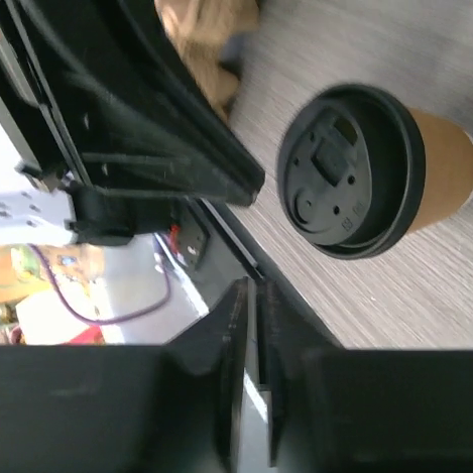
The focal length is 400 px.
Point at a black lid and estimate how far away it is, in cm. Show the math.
Pixel: (352, 153)
Edges: (350, 85), (350, 258)
Span in the image = 258 - 85 = 173 px
True span ~ 8.3 cm
Distance from the camera = focal length * true span / span in the image = 400 * 8.3 / 173 = 19.2 cm
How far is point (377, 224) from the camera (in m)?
0.181
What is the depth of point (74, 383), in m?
0.033
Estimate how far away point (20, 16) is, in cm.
12.4
